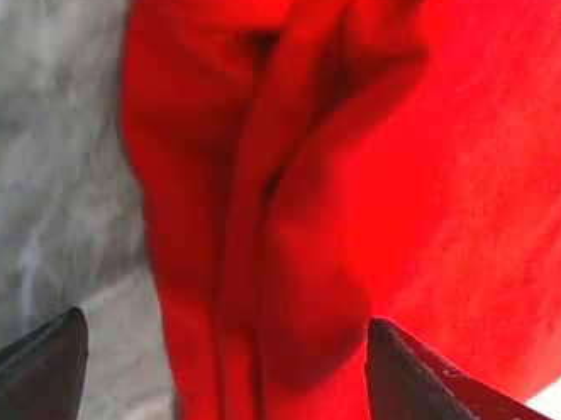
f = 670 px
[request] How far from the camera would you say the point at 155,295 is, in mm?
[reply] 160 mm
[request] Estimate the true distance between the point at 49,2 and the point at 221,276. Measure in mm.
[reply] 63 mm
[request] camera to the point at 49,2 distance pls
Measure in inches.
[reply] 4.5 in
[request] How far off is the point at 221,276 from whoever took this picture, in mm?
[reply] 141 mm
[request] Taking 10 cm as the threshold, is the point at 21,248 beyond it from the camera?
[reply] yes
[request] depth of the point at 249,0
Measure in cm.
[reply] 10.7 cm
